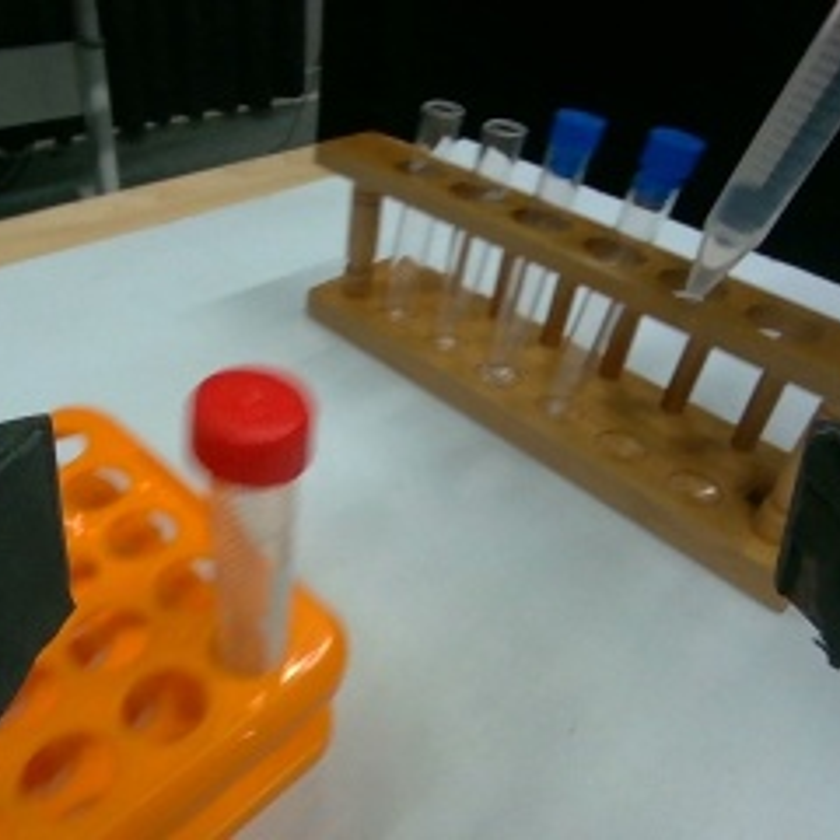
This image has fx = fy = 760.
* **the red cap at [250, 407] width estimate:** 2 centimeters
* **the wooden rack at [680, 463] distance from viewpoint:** 29 centimeters
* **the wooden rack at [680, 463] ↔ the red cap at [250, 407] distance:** 22 centimeters
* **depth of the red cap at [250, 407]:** 13 centimeters
